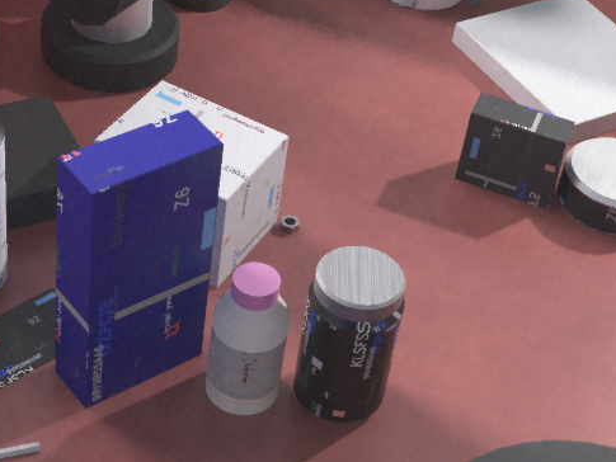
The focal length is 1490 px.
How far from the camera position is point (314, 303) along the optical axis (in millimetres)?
923

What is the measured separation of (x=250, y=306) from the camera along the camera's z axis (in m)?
0.92

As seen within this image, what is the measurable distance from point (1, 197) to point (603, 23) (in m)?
0.61

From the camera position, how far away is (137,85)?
1.20 m

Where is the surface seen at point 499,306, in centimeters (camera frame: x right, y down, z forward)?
(13.8, 5.4, 107.4)

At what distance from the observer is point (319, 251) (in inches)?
43.07

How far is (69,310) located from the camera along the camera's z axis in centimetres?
92.1

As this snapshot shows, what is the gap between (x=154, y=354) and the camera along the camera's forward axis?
0.97 metres

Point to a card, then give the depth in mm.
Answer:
(12, 340), 992 mm

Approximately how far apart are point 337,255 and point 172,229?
0.11 metres

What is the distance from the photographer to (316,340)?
93.1cm

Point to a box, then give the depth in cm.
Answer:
(513,150), 113.7 cm

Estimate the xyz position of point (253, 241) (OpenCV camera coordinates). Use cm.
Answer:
(-4.0, 0.8, 108.2)

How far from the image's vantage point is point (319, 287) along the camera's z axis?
912 mm
